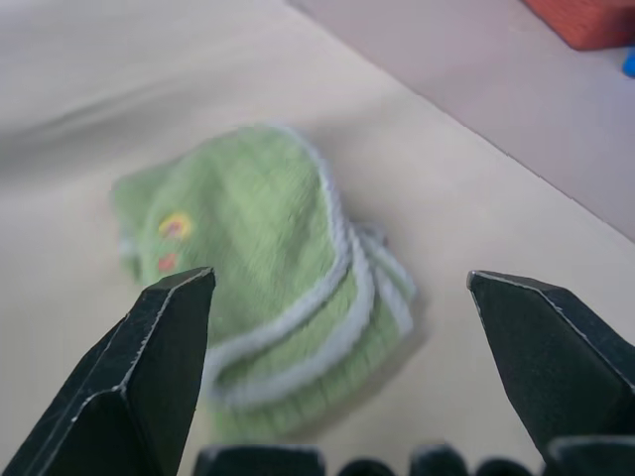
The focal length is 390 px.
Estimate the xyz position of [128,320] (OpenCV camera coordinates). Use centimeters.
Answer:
(-3.2, 1.5, 6.8)

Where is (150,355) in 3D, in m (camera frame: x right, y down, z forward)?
(-0.026, 0.019, 0.063)

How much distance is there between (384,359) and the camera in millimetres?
184

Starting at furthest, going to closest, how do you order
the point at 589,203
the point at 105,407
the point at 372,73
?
the point at 372,73 > the point at 589,203 > the point at 105,407

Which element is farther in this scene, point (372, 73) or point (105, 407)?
point (372, 73)

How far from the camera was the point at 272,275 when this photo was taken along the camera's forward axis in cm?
18.1

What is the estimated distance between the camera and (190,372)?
80mm

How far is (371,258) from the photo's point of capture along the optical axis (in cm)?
20.4

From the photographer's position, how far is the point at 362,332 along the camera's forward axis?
17.9cm

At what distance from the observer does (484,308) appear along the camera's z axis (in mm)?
96

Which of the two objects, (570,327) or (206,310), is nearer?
(570,327)

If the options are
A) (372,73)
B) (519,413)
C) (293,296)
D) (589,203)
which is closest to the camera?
(519,413)

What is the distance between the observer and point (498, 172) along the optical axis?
0.893ft

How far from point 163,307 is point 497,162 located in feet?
0.882

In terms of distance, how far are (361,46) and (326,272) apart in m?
0.271

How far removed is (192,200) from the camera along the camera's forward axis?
0.639 ft

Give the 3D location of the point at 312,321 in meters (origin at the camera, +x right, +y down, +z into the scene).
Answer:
(0.000, 0.038, 0.177)

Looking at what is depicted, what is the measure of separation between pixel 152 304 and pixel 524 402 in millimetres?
76

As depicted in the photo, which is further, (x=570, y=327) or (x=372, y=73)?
(x=372, y=73)

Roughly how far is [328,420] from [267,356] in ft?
0.128

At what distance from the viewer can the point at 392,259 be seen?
0.690ft

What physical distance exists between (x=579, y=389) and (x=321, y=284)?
0.123 m

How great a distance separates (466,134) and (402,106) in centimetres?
5.5
